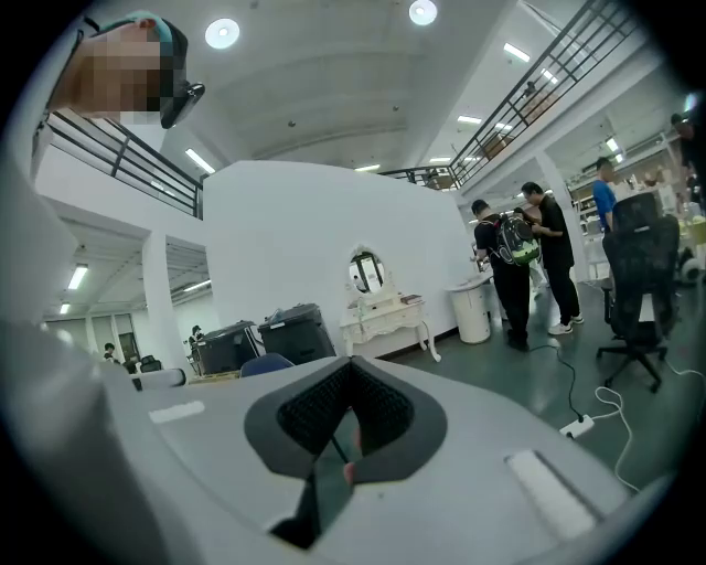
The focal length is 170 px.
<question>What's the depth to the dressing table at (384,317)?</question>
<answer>5.6 ft</answer>
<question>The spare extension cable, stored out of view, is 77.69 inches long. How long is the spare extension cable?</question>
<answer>The spare extension cable is 77.69 inches long.</answer>
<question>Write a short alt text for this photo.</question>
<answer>Wide-angle gripper view of a bright, two-level workspace with people and furniture.</answer>
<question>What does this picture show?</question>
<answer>A fisheye view from a gripper shows a large white indoor space with a vanity table against a wall, black bins, an office chair, several people standing around, and a person with a blurred face close to the camera.</answer>
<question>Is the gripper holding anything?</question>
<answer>No, the gripper doesn't appear to be holding anything.</answer>
